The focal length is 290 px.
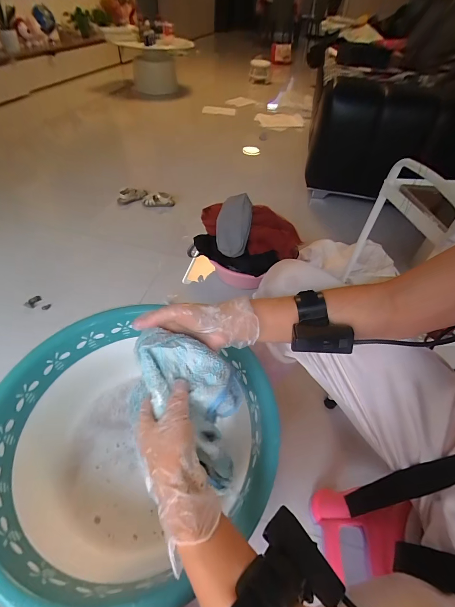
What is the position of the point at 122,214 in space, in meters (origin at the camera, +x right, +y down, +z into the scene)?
(-0.475, -0.400, 1.308)

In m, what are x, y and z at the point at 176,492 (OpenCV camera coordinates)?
(-0.042, 0.158, 0.242)

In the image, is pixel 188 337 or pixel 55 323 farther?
pixel 55 323

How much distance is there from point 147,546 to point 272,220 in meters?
0.858

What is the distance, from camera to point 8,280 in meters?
0.947

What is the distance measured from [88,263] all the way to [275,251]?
79.2cm

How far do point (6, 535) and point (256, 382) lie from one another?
0.328 m

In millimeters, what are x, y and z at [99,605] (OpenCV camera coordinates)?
(-116, 275, 264)

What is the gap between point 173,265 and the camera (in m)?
1.297

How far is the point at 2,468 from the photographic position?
352 millimetres

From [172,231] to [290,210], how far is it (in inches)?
31.65

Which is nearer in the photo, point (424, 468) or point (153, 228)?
point (424, 468)

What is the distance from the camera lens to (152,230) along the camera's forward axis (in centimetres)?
128.3

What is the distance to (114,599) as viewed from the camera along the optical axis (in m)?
0.272

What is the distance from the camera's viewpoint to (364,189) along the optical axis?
1.646 meters

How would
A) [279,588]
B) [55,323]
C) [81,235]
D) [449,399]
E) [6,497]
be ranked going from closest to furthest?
1. [279,588]
2. [6,497]
3. [449,399]
4. [55,323]
5. [81,235]

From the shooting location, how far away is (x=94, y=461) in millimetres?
451

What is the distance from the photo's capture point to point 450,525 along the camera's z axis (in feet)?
1.002

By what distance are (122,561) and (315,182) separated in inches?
66.41

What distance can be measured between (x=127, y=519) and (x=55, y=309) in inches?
30.90

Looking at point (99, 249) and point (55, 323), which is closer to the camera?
point (55, 323)

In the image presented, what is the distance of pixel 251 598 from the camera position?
19.7 centimetres

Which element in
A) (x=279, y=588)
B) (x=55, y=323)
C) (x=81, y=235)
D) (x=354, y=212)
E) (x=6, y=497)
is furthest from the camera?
(x=354, y=212)
